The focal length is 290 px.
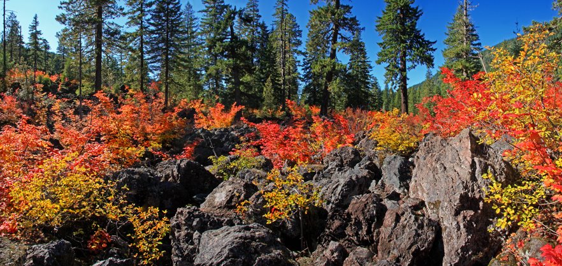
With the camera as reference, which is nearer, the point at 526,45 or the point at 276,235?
the point at 526,45

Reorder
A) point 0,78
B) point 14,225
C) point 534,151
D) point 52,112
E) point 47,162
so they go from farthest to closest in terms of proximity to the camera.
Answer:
1. point 0,78
2. point 52,112
3. point 47,162
4. point 14,225
5. point 534,151

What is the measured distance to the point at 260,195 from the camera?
6.90 meters

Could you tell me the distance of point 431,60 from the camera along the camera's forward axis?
1802 centimetres

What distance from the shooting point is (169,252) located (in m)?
5.87

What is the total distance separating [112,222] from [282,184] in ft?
12.1

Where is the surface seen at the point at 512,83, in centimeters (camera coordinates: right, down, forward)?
(344, -73, 429)

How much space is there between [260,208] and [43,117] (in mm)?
17670

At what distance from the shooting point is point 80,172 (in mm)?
5875

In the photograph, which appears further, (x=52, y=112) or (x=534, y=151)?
(x=52, y=112)

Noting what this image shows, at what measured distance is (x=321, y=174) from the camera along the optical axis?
28.4 ft

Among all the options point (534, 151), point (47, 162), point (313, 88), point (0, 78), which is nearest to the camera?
point (534, 151)

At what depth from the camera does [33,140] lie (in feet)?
24.7

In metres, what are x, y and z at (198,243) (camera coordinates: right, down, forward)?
(-1.52, 2.04, 5.34)

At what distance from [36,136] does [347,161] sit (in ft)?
30.8

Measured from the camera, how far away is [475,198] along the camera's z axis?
17.3 ft

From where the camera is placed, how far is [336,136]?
11.5m

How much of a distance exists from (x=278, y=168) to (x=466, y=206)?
20.8 feet

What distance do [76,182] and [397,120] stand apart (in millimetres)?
10088

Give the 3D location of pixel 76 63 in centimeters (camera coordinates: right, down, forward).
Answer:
(-1566, -531, 2212)

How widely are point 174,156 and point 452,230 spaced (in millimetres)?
11305

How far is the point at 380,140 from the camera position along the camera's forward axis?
31.2 feet

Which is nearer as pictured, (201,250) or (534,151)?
(534,151)
